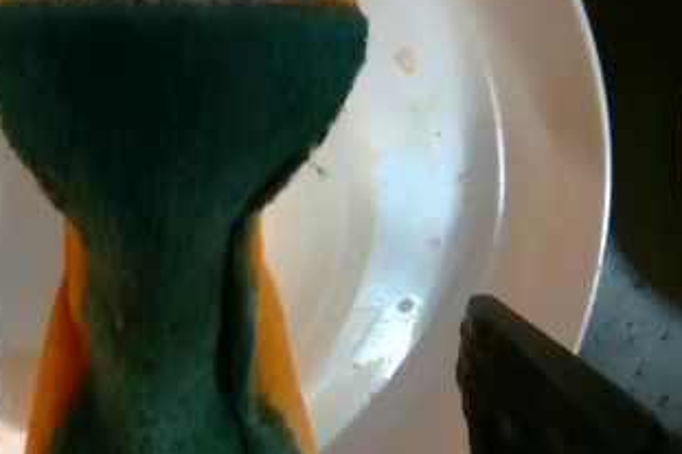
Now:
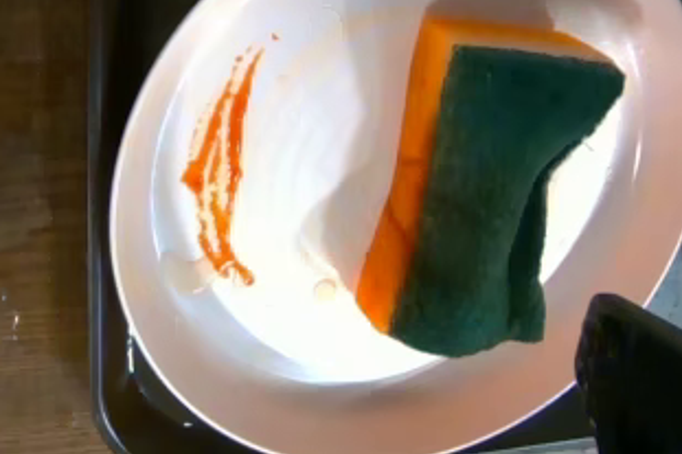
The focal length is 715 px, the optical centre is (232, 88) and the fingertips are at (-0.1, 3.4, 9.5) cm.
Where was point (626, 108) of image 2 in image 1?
[454, 69]
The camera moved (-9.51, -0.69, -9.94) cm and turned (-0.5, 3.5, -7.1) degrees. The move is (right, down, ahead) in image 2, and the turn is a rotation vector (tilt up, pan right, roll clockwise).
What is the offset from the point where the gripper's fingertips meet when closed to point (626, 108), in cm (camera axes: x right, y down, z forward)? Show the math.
Same point in image 1: (454, 69)
Lens distortion: small
Corrected for the turn = (454, 69) rotated by (0.5, -3.5, 7.1) degrees = (408, 88)
Parallax in x = 408 - 626 = -218 px
Pixels from centre = 408 - 232 = 176 px
Depth = (focal length × move right - pixels from centre × move ahead) / parallax = (715 × (-9.51) - 176 × (-9.94)) / (-218) = (-6799.65 - (-1749.44)) / (-218) = -5050.21 / (-218) = 23.2 cm
Right of the camera = (x - centre x) × depth / focal length = (626 - 232) × 23.2 / 715 = 12.8 cm
Down from the camera = (y - centre y) × depth / focal length = (108 - 88) × 23.2 / 715 = 0.6 cm
From the fingertips = (right, down, depth) - fingertips = (12.8, 0.6, 23.2) - (-0.1, 3.4, 9.5) = (12.9, -2.8, 13.7) cm
Would closing now pinch that exact spot? no
